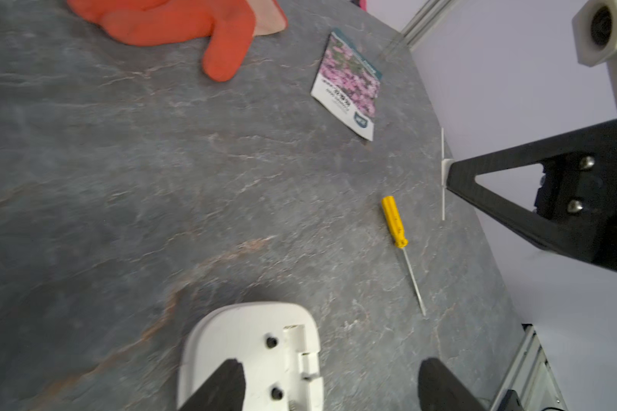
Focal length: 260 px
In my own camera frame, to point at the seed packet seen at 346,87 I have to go up.
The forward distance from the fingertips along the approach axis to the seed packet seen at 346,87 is 372 millimeters.
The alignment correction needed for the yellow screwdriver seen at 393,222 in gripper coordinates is 90 millimeters right and 65 millimeters down.
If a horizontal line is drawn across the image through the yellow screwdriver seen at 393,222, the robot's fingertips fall below it.
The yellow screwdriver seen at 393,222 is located 274 millimeters from the end effector's fingertips.
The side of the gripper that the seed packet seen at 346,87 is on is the right.
